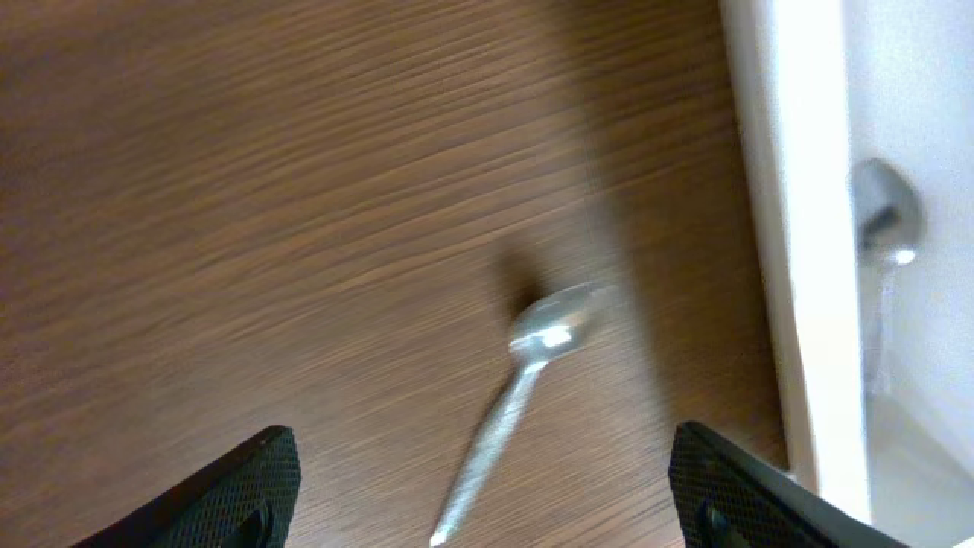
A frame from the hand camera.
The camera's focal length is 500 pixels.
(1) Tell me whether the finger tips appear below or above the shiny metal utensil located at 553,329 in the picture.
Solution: below
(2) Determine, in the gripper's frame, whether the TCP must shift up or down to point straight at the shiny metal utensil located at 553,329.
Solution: down
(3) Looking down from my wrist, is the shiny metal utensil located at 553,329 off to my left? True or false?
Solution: false
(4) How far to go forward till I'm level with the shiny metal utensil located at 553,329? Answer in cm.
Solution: ~9.2 centimeters
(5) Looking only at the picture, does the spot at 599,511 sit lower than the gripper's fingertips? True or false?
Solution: true
